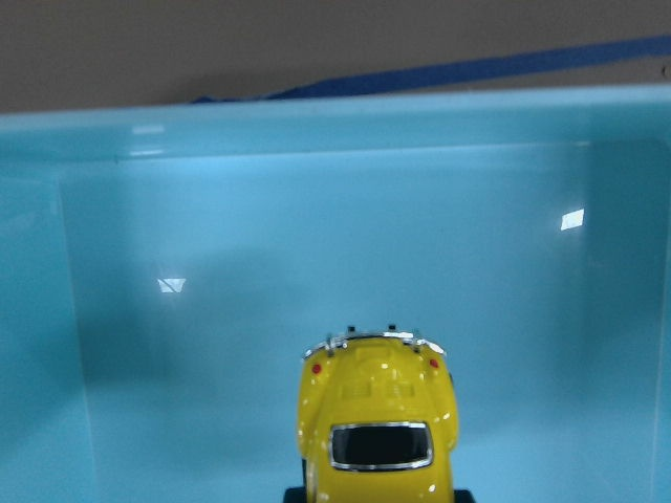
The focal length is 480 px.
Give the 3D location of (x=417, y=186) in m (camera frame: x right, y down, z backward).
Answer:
(0.037, -0.029, -0.219)

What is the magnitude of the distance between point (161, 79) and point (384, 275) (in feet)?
0.441

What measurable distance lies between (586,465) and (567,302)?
0.278 ft

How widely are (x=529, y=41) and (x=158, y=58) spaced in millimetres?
163

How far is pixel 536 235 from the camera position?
0.725ft

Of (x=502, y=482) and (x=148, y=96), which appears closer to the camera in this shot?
(x=148, y=96)

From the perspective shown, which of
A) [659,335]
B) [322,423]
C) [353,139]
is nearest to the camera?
[322,423]

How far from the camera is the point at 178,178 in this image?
22.3cm

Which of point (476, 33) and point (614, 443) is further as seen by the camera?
point (614, 443)

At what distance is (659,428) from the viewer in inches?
9.17

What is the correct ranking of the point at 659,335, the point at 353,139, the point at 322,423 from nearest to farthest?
the point at 322,423, the point at 353,139, the point at 659,335

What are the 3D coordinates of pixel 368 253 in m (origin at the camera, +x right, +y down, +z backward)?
(0.015, 0.002, -0.225)

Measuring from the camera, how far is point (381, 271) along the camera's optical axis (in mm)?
226

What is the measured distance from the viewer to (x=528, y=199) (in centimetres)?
21.9

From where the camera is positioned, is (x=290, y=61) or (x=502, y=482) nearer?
(x=290, y=61)

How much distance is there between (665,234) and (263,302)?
18.7cm

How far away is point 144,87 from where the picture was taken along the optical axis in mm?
218

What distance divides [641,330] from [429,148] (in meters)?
0.132

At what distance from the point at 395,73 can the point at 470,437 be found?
0.579 feet

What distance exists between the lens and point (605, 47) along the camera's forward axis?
209 millimetres

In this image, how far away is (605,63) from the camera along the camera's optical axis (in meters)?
0.209

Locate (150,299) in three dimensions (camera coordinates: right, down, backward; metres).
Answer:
(-0.089, 0.024, -0.232)

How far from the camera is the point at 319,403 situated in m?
0.135
